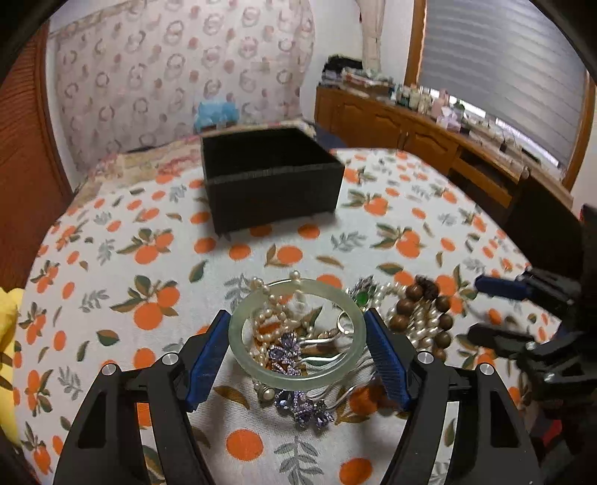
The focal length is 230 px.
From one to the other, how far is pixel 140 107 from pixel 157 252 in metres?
1.975

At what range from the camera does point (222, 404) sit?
0.111 meters

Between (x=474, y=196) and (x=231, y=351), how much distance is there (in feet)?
5.287

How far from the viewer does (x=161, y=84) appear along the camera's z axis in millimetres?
1213

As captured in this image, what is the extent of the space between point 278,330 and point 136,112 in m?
2.108

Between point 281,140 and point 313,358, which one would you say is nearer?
point 313,358

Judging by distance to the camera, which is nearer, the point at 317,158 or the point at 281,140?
the point at 317,158

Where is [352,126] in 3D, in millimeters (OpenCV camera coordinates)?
(448, -1047, 1645)

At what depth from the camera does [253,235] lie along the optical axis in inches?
8.28

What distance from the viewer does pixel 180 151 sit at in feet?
3.365

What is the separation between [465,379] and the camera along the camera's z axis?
2.34 inches

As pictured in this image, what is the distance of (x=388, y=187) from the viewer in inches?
11.70

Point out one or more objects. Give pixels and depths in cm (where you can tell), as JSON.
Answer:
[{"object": "jade bangle", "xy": [299, 381]}, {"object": "wooden bead bracelet", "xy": [405, 306]}, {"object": "orange-print tablecloth", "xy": [112, 261], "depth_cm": 17.3}, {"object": "pearl strand", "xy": [269, 321]}]

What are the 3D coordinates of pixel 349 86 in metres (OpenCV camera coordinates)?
(0.425, -1.404, 1.515)

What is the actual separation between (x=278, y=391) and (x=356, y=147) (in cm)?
191.7

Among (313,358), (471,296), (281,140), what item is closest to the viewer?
(313,358)

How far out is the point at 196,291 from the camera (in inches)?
6.45

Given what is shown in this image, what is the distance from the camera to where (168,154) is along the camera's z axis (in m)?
1.013
